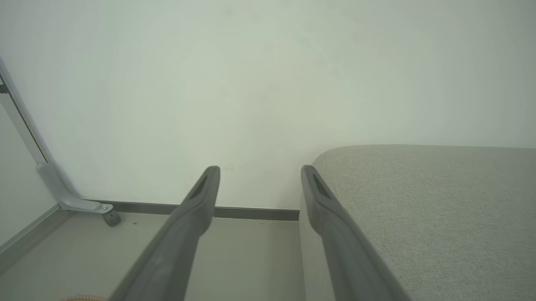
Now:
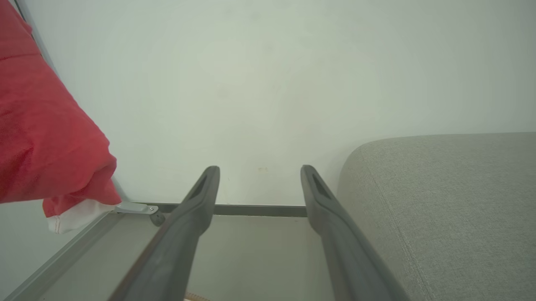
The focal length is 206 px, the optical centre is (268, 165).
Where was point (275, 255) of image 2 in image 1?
[237, 259]
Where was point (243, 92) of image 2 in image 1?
[208, 86]
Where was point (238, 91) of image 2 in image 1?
[203, 85]
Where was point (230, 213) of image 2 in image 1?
hidden
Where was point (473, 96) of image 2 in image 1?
[436, 109]
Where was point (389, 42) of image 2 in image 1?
[359, 48]
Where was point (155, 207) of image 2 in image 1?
[110, 206]
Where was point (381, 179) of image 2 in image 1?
[341, 188]
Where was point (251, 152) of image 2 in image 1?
[216, 151]
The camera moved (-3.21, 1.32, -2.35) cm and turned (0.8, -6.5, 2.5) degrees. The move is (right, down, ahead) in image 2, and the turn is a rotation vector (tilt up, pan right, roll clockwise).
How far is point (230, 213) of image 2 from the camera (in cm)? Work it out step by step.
In image 1: hidden, so can't triangulate
Estimated depth ~ 80.4 cm
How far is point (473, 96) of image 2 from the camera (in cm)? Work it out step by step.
In image 1: (436, 109)
Lens distortion: too large to triangulate
Estimated depth ~ 46.2 cm
